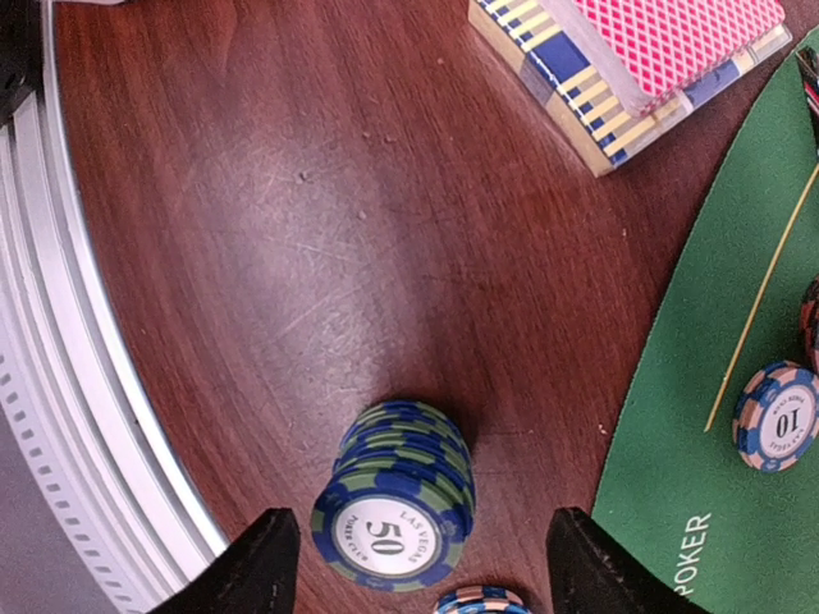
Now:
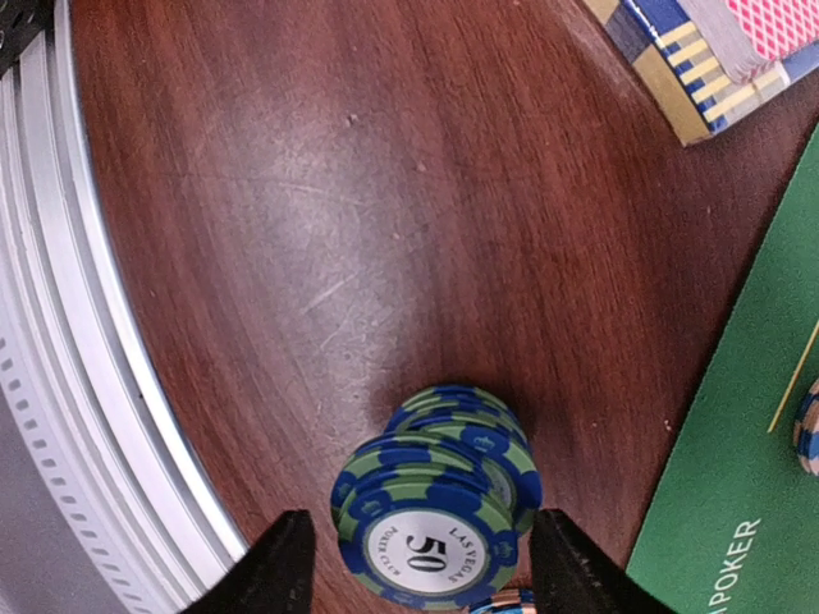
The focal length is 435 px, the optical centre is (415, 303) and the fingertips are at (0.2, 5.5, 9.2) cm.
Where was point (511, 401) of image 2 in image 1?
[451, 412]
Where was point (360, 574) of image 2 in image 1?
[334, 563]
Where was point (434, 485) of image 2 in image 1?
[381, 475]
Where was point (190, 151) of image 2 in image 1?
[169, 206]
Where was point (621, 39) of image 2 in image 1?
[532, 86]
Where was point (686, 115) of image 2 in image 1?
[591, 151]
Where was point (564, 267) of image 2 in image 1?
[491, 294]
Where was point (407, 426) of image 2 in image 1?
[357, 436]
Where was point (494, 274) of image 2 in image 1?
[429, 303]
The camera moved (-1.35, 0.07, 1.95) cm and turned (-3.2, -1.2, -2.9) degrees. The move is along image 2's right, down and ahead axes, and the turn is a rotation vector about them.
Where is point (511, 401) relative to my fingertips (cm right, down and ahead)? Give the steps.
Match in image 1: (451, 412)
Lens distortion: small
Corrected for the turn = (451, 412) rotated by (3.2, 1.2, 2.9) degrees = (455, 389)
Disparity in x = 455 - 511 = -56 px
Pixels from centre = 455 - 415 = 40 px
Depth = (focal length * move right - pixels from centre * move ahead) / disparity = (435 * (-1.35) - 40 * 1.95) / (-56) = (-587.25 - 78) / (-56) = -665.25 / (-56) = 11.9 cm
Right of the camera = (x - centre x) * depth / focal length = (511 - 415) * 11.9 / 435 = 2.6 cm
Down from the camera = (y - centre y) * depth / focal length = (401 - 303) * 11.9 / 435 = 2.7 cm
From the fingertips = (right, down, depth) - fingertips = (2.6, 2.7, 11.9) - (0.2, 5.5, 9.2) = (2.4, -2.8, 2.7) cm
Is that point where the fingertips would close? no
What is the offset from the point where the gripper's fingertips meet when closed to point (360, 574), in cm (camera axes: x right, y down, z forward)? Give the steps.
Match in image 1: (334, 563)
Lens distortion: noticeable, but triangulation still works here
Corrected for the turn = (334, 563) rotated by (3.2, 1.2, 2.9) degrees = (334, 526)
Disparity in y = 526 - 574 = -48 px
Pixels from centre = 526 - 303 = 223 px
Depth = (focal length * move down - pixels from centre * move ahead) / disparity = (435 * 0.07 - 223 * 1.95) / (-48) = (30.45 - 434.85) / (-48) = -404.4 / (-48) = 8.4 cm
Right of the camera: about -1.3 cm
Down from the camera: about 6.1 cm
From the fingertips = (right, down, depth) - fingertips = (-1.3, 6.1, 8.4) - (0.2, 5.5, 9.2) = (-1.5, 0.6, -0.8) cm
Is that point where the fingertips would close? yes
